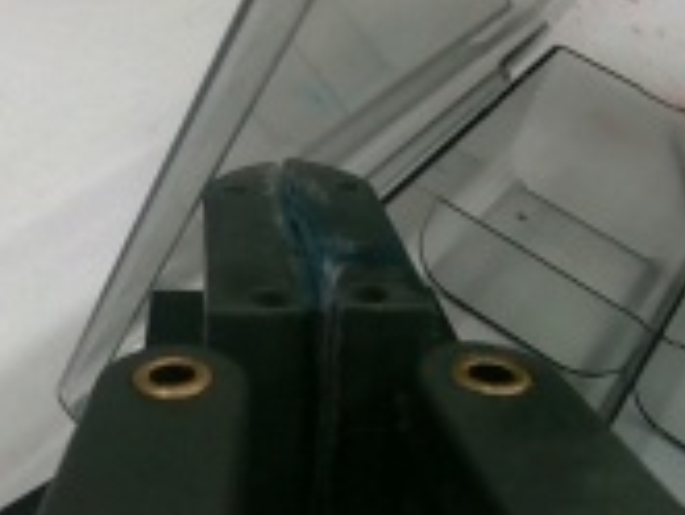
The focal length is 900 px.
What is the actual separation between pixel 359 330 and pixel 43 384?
121mm

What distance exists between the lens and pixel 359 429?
0.279ft

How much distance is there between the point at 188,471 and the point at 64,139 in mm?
192

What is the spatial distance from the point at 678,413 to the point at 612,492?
0.582 feet

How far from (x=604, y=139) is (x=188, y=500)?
27.6 cm

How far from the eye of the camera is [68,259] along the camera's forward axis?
210 millimetres

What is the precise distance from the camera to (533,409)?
7.6 cm

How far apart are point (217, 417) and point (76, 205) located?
0.165m

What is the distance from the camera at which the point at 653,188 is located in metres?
0.302

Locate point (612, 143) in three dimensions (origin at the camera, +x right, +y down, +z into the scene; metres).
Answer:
(0.088, -0.038, 0.314)

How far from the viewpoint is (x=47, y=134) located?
0.240m

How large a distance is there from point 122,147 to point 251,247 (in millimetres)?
161

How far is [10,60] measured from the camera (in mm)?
259

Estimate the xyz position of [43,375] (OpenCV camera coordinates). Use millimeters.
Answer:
(-64, 25, 185)

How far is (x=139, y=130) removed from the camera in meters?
0.252

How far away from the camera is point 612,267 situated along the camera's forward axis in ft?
0.872

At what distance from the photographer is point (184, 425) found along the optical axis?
70 mm

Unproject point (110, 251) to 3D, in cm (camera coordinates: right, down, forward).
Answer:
(-5.7, -0.2, 21.7)
